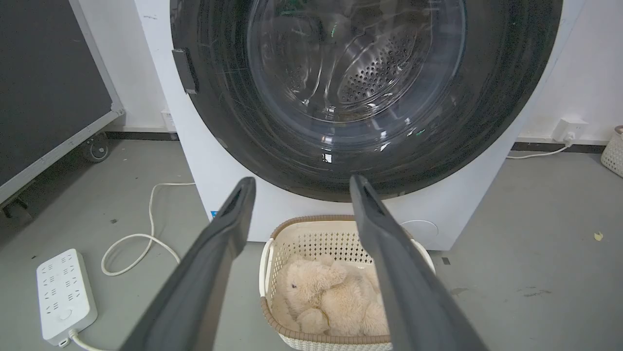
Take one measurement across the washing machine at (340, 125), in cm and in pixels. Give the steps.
True size ≈ 58.9 cm
Edges: (175, 125), (521, 125)
Apparent size = 521 − 175 = 346 px
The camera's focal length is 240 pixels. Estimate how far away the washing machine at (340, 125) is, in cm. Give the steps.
Distance from the camera = focal length × true size ÷ apparent size = 240 × 58.9 ÷ 346 = 40.9 cm
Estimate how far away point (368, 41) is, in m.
0.369
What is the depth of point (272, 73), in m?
0.389
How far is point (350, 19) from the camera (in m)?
0.347
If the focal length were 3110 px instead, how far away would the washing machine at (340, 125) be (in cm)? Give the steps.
Distance from the camera = focal length × true size ÷ apparent size = 3110 × 58.9 ÷ 346 = 529.4 cm
